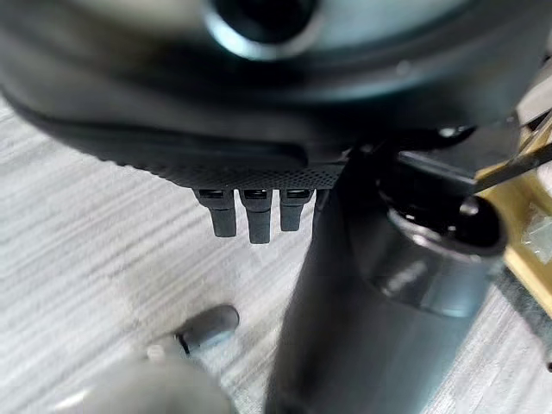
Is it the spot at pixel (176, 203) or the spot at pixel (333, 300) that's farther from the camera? the spot at pixel (176, 203)
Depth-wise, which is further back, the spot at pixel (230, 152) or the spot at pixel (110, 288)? the spot at pixel (110, 288)
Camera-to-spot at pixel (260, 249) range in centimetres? 57.0 centimeters
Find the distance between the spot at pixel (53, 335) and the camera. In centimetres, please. 47.1 centimeters
